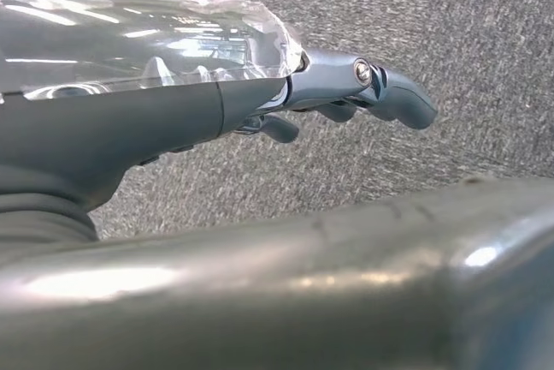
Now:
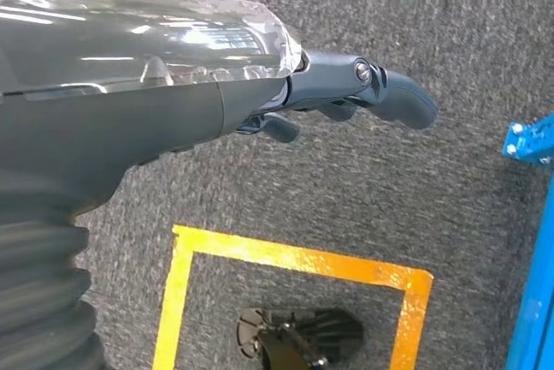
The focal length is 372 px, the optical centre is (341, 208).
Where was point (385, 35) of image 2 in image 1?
[514, 96]
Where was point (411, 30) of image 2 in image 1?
[545, 93]
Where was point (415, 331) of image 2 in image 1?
out of view
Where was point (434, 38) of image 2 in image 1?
out of view
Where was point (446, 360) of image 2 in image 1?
out of view
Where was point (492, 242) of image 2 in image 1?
out of view
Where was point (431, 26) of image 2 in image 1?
out of view
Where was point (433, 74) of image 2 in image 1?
out of view
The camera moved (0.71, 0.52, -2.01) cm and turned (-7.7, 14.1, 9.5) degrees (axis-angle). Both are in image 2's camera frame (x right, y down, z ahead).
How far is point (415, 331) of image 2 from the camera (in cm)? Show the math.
Same point in image 1: out of view, so can't triangulate
Depth ≈ 36.0 cm
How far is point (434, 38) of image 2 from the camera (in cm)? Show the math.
Same point in image 1: out of view, so can't triangulate
Depth ≈ 33.9 cm
